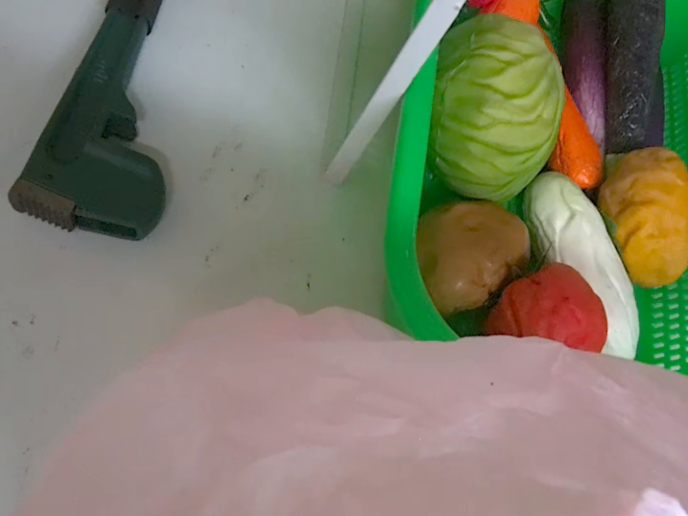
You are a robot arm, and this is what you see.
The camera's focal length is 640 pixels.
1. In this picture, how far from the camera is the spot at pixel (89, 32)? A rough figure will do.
0.39 meters
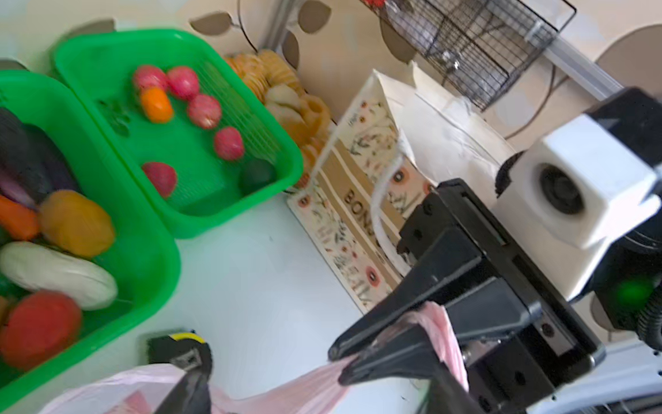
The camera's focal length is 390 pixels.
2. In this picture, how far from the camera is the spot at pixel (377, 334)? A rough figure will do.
0.17 meters
